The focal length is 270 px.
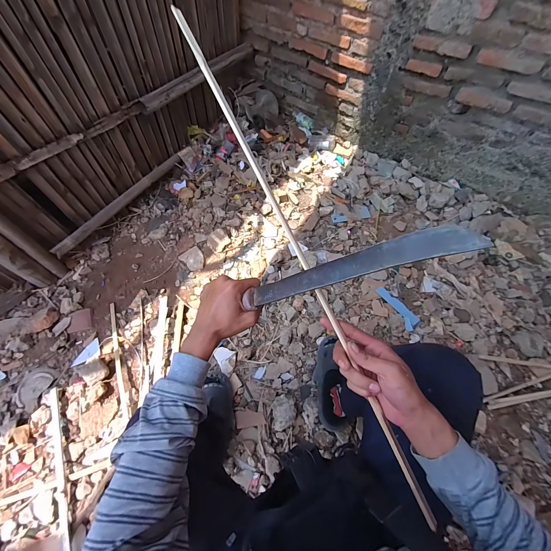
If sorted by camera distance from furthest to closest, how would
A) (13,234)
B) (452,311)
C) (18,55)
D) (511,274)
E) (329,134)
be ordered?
(329,134) → (511,274) → (452,311) → (13,234) → (18,55)

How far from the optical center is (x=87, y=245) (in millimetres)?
1200

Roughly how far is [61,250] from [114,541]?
1.11m

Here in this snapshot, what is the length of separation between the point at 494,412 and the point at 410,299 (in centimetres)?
47.2

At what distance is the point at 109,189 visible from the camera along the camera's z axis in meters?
1.17

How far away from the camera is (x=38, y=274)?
3.444ft

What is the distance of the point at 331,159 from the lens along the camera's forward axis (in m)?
1.55

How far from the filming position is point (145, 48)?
3.430 ft

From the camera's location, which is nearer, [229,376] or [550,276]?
[229,376]

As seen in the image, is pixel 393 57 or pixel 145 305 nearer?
pixel 145 305

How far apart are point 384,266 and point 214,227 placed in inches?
42.06

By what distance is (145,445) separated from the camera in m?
0.32

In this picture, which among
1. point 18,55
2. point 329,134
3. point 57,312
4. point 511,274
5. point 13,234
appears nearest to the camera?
point 18,55

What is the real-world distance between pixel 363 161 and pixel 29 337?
1780 millimetres

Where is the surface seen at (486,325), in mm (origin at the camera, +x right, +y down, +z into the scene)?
(875, 208, 1145)

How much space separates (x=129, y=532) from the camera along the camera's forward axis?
0.28 m

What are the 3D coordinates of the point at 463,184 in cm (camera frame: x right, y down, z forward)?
(104.2, -51.1, 151.6)

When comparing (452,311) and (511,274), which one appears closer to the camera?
(452,311)

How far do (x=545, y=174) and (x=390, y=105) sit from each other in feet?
2.68

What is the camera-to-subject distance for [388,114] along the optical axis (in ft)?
4.59

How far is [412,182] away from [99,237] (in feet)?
5.36

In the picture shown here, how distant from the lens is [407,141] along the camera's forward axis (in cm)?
146.3

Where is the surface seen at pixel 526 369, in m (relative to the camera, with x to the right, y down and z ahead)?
(0.978, 0.367, 1.079)
